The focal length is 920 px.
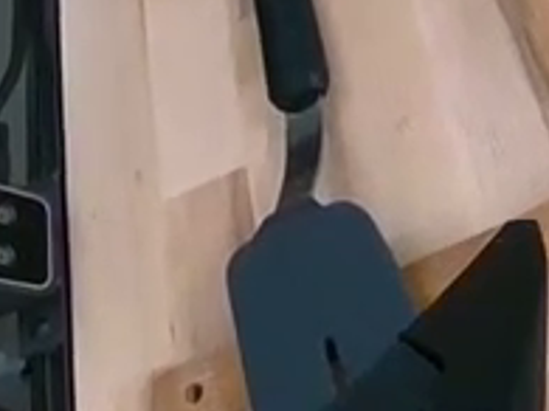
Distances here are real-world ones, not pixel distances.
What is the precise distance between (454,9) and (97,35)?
7.58 inches

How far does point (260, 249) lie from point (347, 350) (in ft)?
0.168

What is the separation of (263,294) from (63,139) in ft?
0.546

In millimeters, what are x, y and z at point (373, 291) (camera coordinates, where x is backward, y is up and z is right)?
(-312, -29, 34)

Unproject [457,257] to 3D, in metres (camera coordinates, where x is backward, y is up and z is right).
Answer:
(-0.319, -0.019, 0.064)

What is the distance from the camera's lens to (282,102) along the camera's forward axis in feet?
1.226

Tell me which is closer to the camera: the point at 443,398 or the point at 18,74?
the point at 443,398

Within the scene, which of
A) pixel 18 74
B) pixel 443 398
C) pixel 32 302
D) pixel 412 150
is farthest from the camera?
pixel 18 74

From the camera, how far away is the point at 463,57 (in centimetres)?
34.3

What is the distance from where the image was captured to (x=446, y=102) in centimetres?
34.2

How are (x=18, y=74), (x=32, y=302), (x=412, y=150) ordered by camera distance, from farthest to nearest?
(x=18, y=74), (x=32, y=302), (x=412, y=150)

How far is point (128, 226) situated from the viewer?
0.419m

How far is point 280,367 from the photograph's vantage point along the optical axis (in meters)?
0.326

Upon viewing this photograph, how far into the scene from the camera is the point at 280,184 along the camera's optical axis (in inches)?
14.89

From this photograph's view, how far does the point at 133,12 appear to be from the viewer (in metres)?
0.459

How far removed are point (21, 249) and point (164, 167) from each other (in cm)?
6.5

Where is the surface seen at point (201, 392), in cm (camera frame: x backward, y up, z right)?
(-37.0, -7.0, -2.5)

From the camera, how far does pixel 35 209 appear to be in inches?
16.93

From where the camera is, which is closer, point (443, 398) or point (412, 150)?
point (443, 398)

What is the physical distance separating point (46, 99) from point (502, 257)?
1.339 ft

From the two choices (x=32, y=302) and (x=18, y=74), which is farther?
(x=18, y=74)

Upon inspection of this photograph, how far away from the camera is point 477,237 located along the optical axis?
31.6 centimetres

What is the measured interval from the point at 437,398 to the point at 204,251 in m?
0.328
